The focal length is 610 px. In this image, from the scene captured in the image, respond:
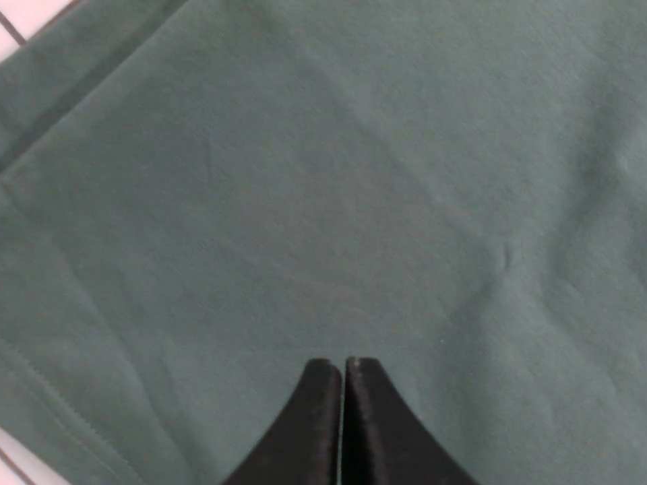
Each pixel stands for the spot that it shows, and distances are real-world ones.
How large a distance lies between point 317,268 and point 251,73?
0.06m

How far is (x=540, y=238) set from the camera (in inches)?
7.25

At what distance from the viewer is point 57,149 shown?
0.18 m

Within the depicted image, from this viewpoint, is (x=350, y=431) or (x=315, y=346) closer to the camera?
(x=350, y=431)

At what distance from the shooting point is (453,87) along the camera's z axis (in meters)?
0.18

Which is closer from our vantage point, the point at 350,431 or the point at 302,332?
the point at 350,431

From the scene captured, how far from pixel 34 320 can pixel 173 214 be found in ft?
0.19

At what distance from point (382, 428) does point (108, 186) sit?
130 mm

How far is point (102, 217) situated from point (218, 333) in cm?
5.0

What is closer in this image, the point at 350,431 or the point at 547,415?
the point at 350,431

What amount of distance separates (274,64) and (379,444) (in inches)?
4.83

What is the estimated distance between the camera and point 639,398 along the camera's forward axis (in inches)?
7.36

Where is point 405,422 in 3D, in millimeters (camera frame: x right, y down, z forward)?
(12, 27, 89)

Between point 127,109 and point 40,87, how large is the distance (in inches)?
1.08

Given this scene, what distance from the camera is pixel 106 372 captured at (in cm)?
19.3

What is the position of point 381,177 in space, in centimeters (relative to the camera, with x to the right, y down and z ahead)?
(1.7, -1.9, 18.0)

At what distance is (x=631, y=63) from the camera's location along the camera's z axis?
177mm

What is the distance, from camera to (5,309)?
191mm

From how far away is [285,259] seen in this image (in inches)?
7.17

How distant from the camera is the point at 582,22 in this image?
17.3 cm

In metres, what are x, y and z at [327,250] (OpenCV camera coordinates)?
(0.001, 0.003, 0.182)
